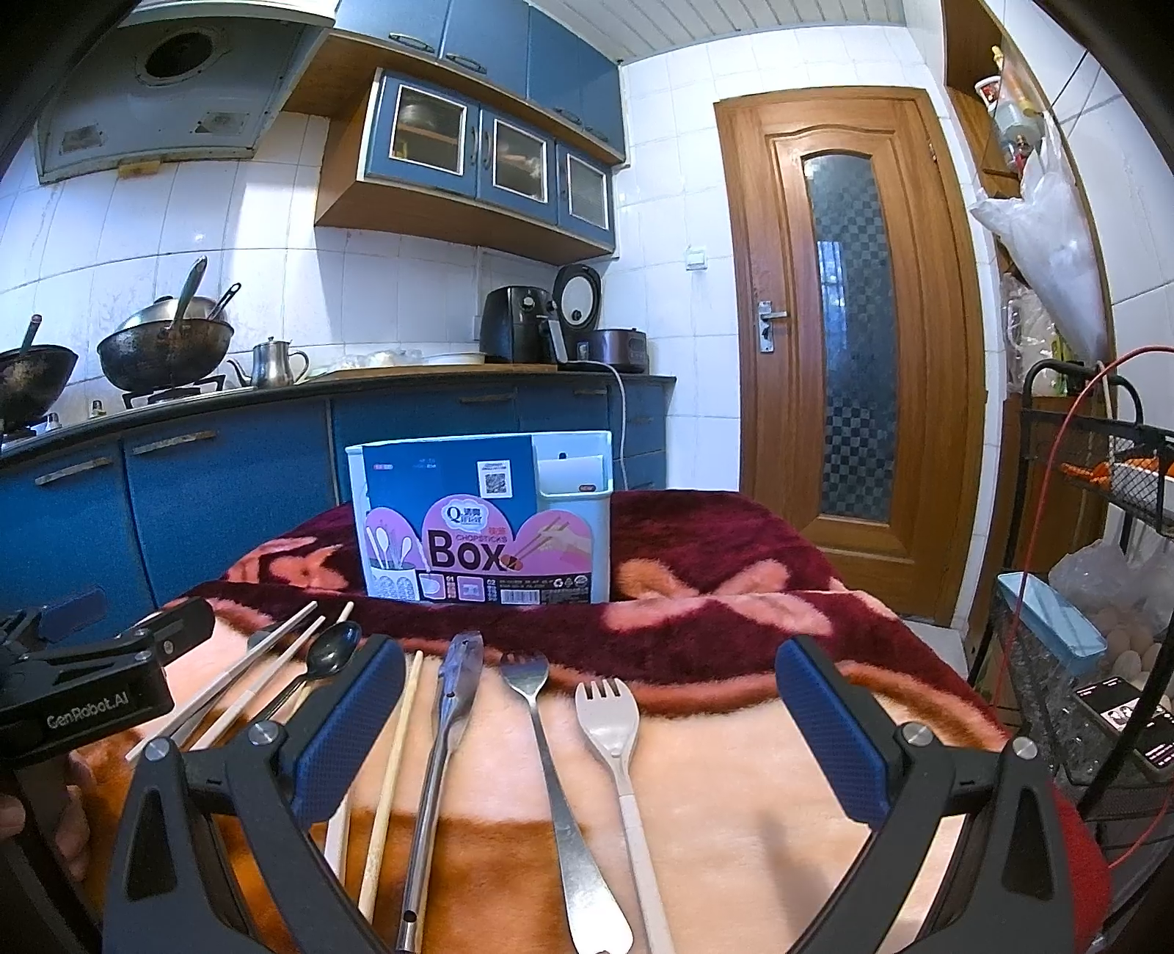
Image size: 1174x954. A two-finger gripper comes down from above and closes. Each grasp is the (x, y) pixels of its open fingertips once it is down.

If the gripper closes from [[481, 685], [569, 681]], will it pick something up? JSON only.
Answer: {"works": true}

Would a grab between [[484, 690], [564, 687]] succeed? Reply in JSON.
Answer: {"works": true}

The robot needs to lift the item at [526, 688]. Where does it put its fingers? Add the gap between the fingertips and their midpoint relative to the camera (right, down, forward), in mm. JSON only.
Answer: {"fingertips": [[478, 687], [569, 686]], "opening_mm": 44, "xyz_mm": [-31, 85, 202]}

